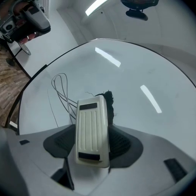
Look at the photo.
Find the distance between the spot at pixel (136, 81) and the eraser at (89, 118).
I'd say 15.5 cm.
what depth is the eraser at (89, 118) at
The camera is 9.0 cm from the eraser at (89, 118).
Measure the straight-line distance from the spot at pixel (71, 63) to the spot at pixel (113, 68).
The distance is about 21.3 cm.
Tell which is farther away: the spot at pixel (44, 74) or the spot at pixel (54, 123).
The spot at pixel (44, 74), I'd say.
